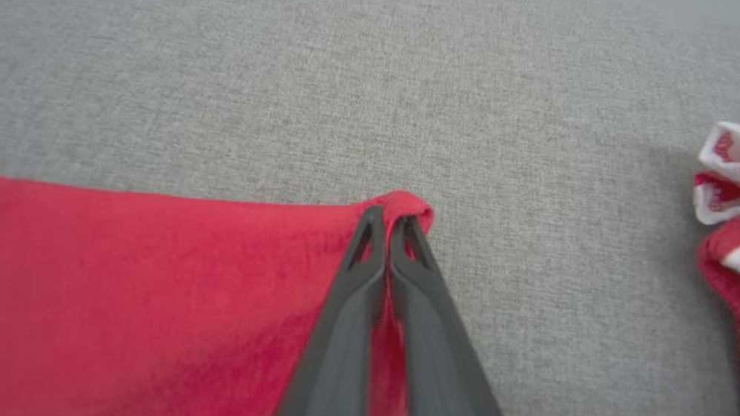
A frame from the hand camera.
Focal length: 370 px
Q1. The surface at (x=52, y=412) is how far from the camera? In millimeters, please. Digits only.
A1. 102

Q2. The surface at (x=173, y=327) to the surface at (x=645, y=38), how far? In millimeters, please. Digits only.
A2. 251

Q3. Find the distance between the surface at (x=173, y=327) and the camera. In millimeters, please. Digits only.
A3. 111

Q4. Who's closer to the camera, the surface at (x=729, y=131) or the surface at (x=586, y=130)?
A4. surface at (x=729, y=131)

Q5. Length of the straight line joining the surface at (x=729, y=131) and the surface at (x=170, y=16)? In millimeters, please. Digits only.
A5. 228

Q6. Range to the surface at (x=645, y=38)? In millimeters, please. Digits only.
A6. 183

